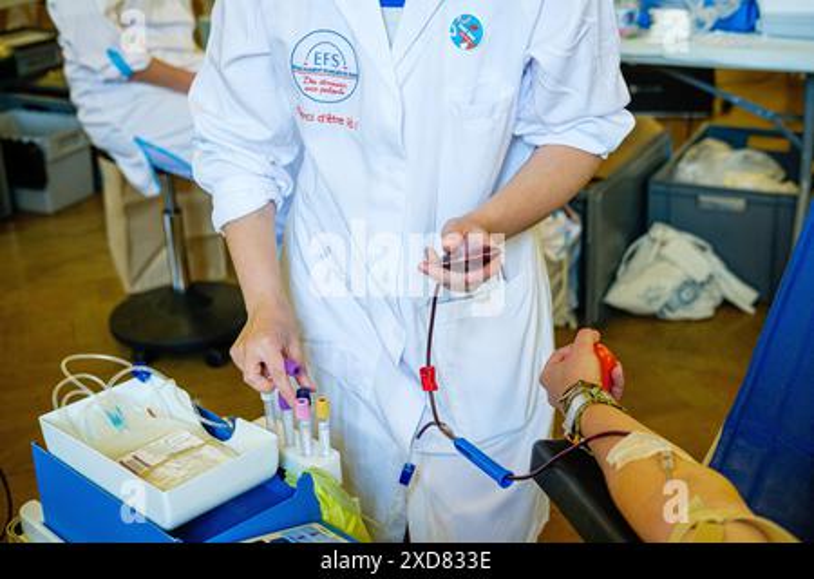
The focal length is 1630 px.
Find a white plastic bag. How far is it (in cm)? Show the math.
Position in the image: (675, 279)
Endpoints: (617, 272), (757, 292)
Size in the image = sqrt((757 - 617)**2 + (292 - 272)**2) = 141 px
Physical size ~ 34.6 cm
Depth = focal length * physical size / size in the image = 1630 * 34.6 / 141 = 400.0 cm
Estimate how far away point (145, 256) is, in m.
4.08
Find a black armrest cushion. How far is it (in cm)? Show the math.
Position in the image: (581, 494)
Endpoints: (539, 442), (621, 541)
Size in the image = sqrt((621 - 539)**2 + (541 - 442)**2) = 129 px
Physical size ~ 14.1 cm
Depth = focal length * physical size / size in the image = 1630 * 14.1 / 129 = 178.2 cm
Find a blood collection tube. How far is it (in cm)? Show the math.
Position in the image: (324, 426)
Endpoints: (322, 397), (326, 456)
Size in the image = sqrt((326 - 322)**2 + (456 - 397)**2) = 59 px
Physical size ~ 7.3 cm
Depth = focal length * physical size / size in the image = 1630 * 7.3 / 59 = 201.7 cm
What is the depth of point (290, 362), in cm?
201.8
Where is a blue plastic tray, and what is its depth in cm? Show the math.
Position in the image: (217, 523)
Endpoints: (44, 505), (319, 520)
Size in the image = sqrt((319 - 44)**2 + (520 - 505)**2) = 275 px
Physical size ~ 31.2 cm
Depth = focal length * physical size / size in the image = 1630 * 31.2 / 275 = 184.9 cm
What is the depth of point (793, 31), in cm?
358.6
